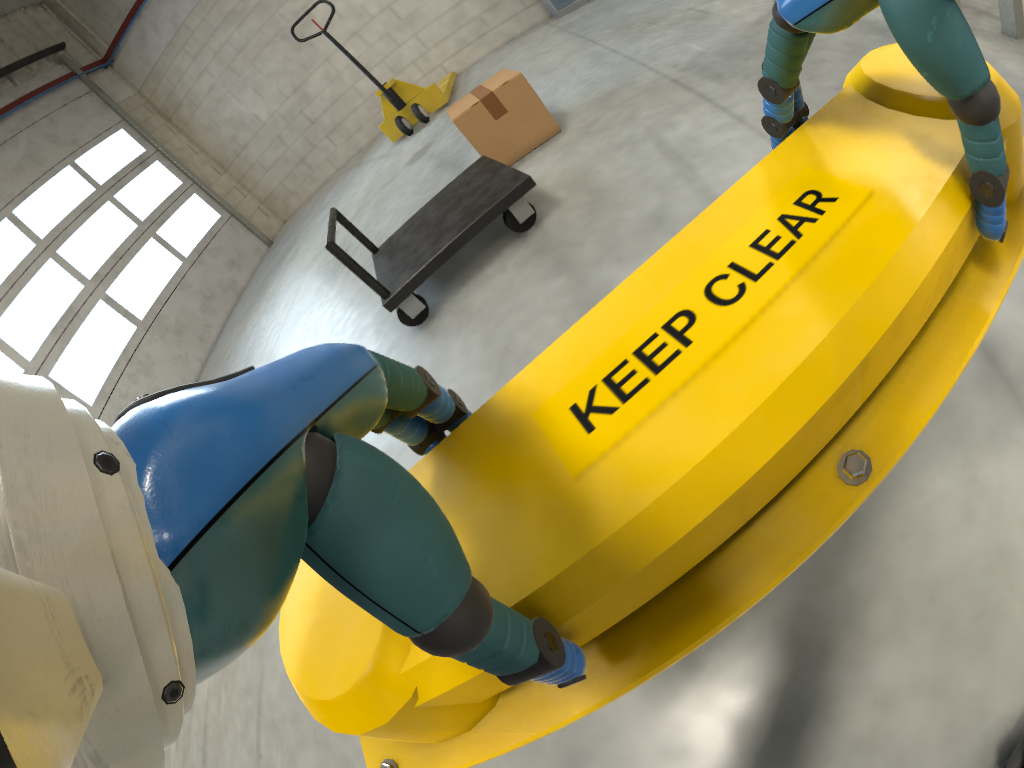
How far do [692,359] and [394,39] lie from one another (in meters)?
4.625

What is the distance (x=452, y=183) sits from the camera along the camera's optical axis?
1.167m

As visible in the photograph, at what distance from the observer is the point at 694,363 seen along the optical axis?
135 millimetres

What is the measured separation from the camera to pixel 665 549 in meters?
0.119

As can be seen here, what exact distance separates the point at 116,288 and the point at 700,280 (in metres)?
3.991

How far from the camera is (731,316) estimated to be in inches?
5.32

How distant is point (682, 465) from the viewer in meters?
0.120

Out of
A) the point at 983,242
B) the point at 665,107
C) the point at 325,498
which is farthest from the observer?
the point at 665,107

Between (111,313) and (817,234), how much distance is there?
153.63 inches

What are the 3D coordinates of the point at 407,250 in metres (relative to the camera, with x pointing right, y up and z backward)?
(-0.263, 0.335, -1.063)

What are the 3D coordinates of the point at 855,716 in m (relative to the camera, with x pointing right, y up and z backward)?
(0.318, -0.308, -0.239)

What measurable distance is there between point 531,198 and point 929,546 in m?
1.104

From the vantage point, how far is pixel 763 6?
107.7cm

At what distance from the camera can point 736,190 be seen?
0.542 ft

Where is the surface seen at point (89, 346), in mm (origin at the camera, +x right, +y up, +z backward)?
(-3018, 268, -2151)

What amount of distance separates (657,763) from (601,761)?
0.063m

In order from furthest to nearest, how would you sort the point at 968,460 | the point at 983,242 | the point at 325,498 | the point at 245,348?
the point at 245,348 > the point at 968,460 > the point at 983,242 > the point at 325,498

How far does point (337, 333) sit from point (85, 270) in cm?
292.1

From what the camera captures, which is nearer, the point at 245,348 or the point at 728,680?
the point at 728,680

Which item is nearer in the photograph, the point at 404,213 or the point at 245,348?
the point at 404,213

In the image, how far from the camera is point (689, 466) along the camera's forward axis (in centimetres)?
11.8

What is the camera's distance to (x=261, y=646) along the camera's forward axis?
0.773 meters

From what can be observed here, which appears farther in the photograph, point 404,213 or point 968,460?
point 404,213
